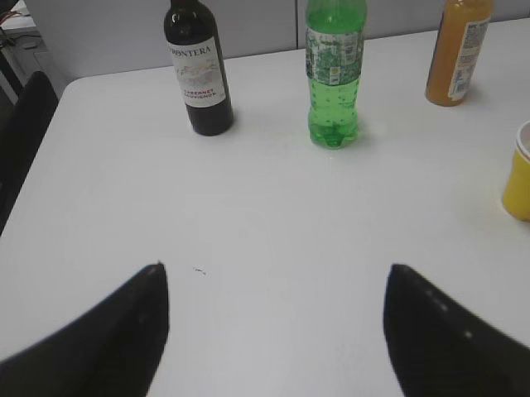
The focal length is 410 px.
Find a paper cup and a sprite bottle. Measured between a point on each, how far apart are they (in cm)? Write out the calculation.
Paper cup: pixel (516, 198), depth ≈ 41.6 cm
Sprite bottle: pixel (335, 22), depth ≈ 40.7 cm
Gap in the image plane ≈ 25.5 cm
Depth gap = 41.6 − 40.7 = 0.9 cm
Distance = √(gap in the image plane² + depth gap²) = √(25.5² + 0.9²) = 25.5 cm
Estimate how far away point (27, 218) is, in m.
0.476
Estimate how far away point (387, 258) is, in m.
0.405
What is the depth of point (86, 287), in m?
0.406
